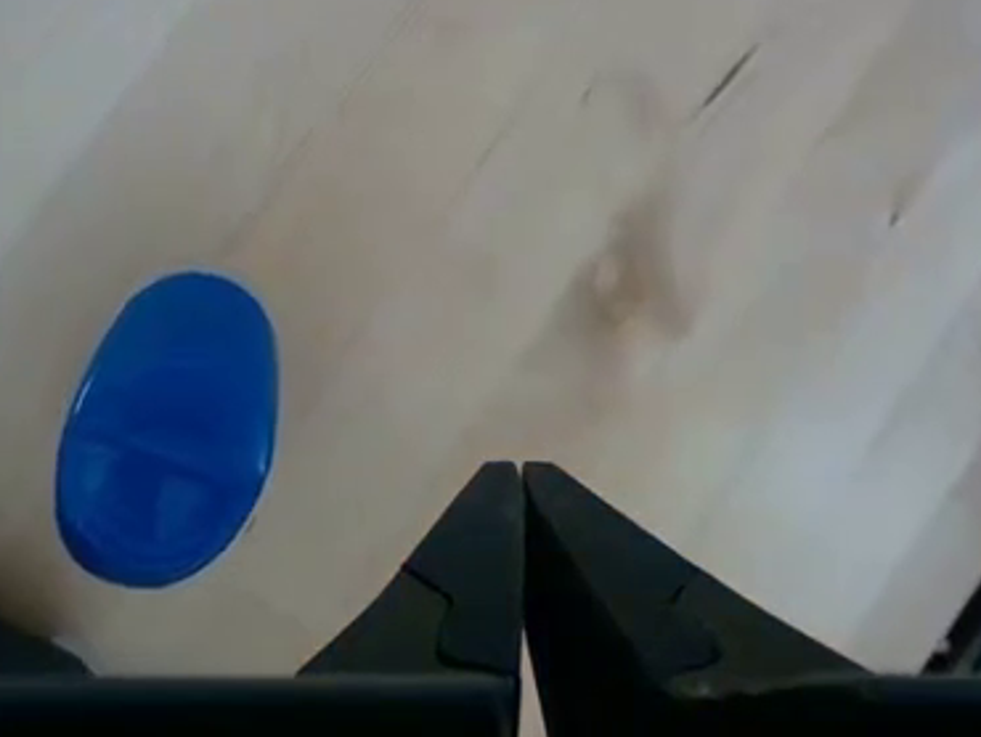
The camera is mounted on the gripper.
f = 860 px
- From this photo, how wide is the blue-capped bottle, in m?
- My estimate is 0.045 metres.
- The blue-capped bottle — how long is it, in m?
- Estimated 0.074 metres.
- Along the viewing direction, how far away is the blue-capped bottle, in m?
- Roughly 0.187 metres from the viewpoint.
